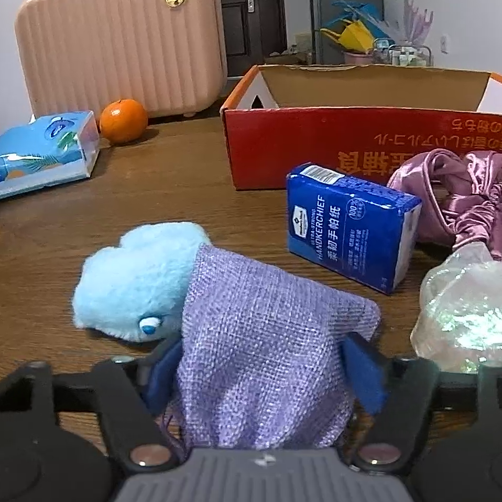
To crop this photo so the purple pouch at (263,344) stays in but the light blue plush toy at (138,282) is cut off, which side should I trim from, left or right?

Left.

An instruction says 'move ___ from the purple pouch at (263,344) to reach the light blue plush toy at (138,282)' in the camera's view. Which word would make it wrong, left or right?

Right.

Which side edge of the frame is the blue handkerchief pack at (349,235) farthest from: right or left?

Left.

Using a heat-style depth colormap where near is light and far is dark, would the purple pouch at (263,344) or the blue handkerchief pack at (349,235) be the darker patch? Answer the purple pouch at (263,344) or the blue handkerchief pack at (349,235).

The blue handkerchief pack.

